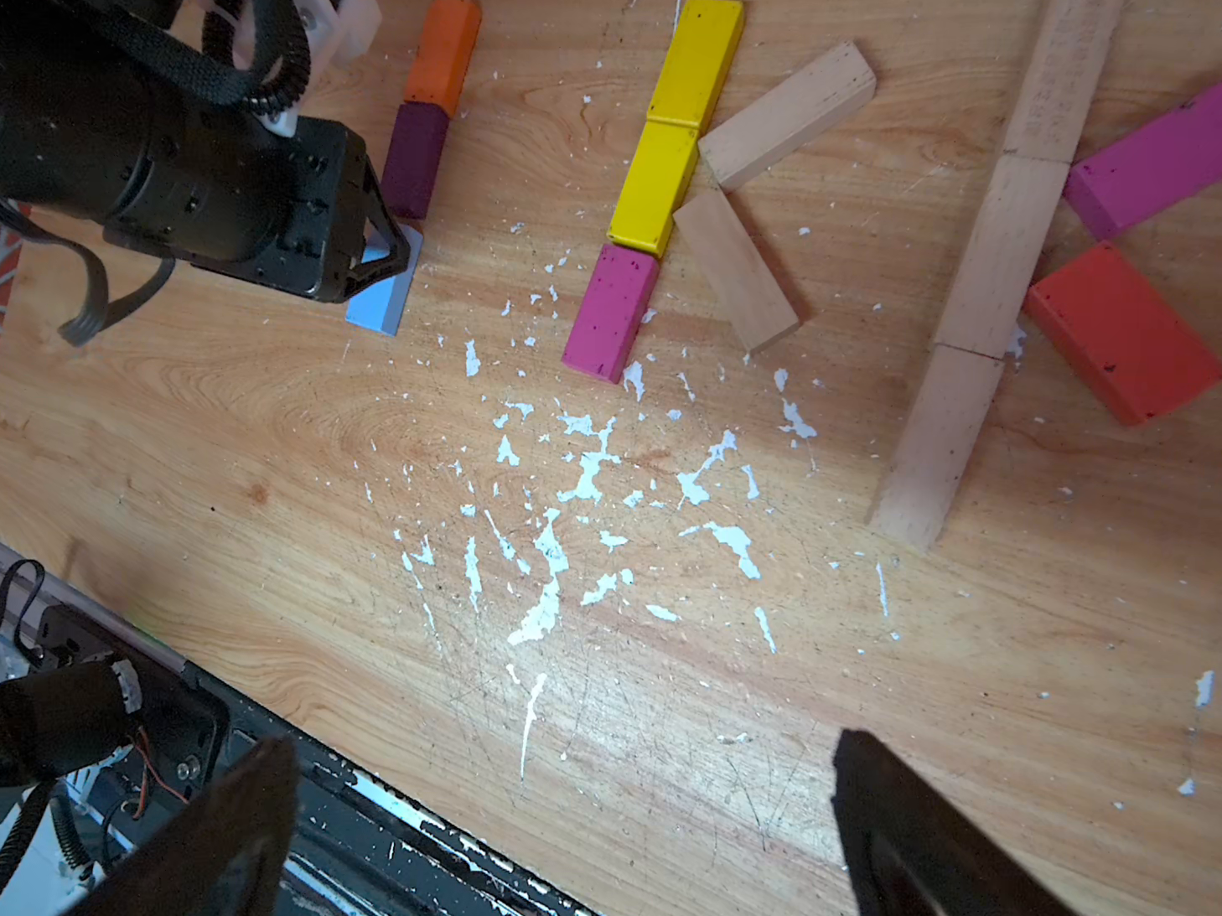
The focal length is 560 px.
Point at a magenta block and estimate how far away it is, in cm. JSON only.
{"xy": [1179, 168], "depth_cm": 20.8}
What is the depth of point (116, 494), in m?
0.425
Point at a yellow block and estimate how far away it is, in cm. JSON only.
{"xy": [710, 22], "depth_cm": 27.9}
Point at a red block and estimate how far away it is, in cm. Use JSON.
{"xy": [1123, 339], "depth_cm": 20.9}
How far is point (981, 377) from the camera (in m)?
0.224
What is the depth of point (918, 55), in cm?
25.7
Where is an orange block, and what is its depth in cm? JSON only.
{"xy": [453, 22], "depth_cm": 33.8}
